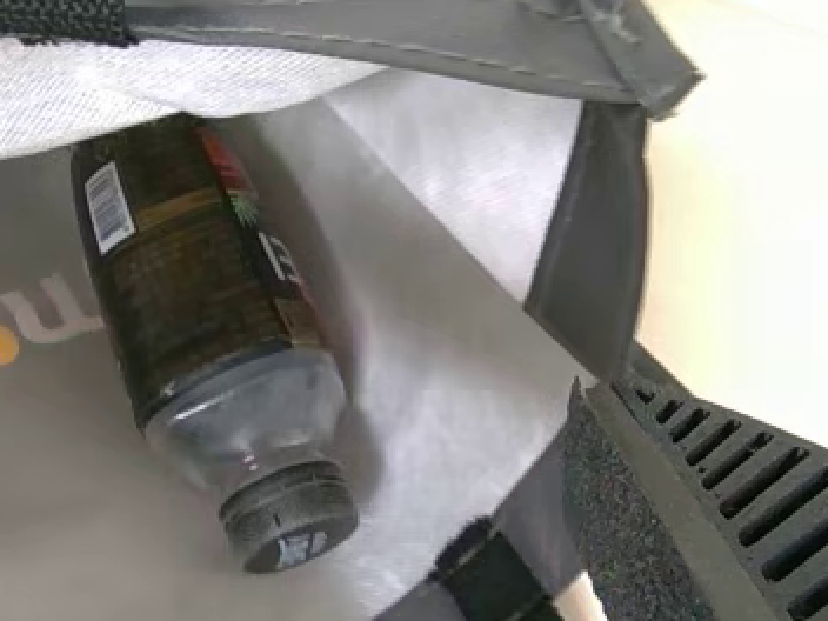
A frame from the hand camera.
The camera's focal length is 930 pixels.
(1) Which thirds line would the bottle at pixel (224,358) have to cross the centre of the frame to reach: left or right?
Solution: right
(2) With image rows numbered from the top starting at zero, is the row number of the black cap at pixel (285,518) smaller than that of the bottle at pixel (224,358)?
Solution: no
